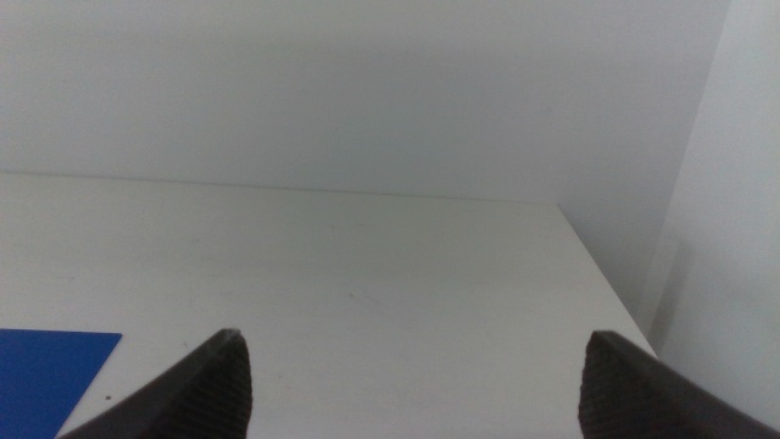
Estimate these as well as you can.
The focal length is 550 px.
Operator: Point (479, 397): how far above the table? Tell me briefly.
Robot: Its height is 0 mm.
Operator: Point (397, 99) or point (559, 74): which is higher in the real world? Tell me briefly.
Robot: Point (559, 74) is higher.
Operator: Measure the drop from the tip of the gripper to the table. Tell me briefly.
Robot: The drop is 172 mm.
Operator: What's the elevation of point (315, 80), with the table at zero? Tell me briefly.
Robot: It's 133 mm up.
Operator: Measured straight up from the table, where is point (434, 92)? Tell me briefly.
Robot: It's 127 mm up.
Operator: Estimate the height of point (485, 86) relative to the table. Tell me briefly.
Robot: Its height is 137 mm.
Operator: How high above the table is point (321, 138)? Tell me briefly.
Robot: Its height is 66 mm.
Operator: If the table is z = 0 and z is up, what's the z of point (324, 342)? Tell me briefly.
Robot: Its height is 0 mm.
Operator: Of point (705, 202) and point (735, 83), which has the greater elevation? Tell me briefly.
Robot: Point (735, 83) is higher.
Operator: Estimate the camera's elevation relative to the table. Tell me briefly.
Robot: The camera is at 249 mm.
